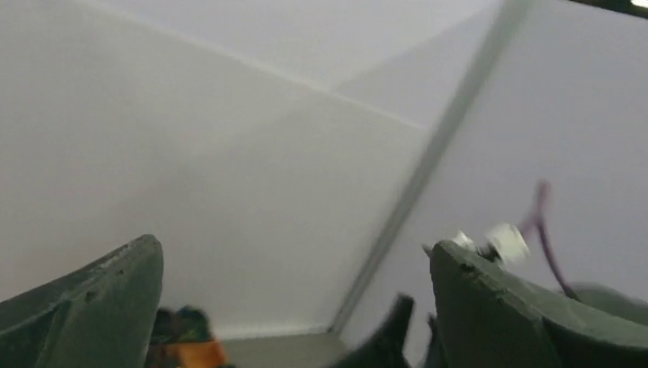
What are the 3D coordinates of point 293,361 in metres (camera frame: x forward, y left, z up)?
(1.068, 0.070, -0.403)

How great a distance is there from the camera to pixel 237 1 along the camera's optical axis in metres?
0.71

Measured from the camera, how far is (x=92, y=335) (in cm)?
9.5

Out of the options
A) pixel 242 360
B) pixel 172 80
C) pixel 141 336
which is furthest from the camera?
pixel 242 360

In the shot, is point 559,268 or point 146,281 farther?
point 559,268

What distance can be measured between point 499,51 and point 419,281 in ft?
1.77

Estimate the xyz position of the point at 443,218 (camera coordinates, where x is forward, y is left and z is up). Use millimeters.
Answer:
(1078, -268, -77)

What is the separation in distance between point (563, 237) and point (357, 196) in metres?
0.42

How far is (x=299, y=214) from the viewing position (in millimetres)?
1012

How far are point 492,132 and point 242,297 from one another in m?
0.65

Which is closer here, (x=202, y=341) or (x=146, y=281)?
(x=146, y=281)

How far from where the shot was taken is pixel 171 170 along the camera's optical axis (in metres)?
0.80

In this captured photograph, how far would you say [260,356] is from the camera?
3.390ft

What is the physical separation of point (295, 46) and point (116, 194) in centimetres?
38.8

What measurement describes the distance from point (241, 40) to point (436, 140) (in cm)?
54.4

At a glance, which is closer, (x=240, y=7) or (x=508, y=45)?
(x=240, y=7)

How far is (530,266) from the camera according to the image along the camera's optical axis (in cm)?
92.2

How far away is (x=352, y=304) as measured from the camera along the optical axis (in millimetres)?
1231

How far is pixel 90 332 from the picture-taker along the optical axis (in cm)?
9.3

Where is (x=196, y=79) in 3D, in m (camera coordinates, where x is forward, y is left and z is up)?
(0.743, 0.202, 0.165)

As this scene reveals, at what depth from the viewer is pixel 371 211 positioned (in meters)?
1.13

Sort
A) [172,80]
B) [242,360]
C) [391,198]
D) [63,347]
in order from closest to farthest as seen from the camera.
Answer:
[63,347], [172,80], [242,360], [391,198]

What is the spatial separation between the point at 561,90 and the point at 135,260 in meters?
0.97
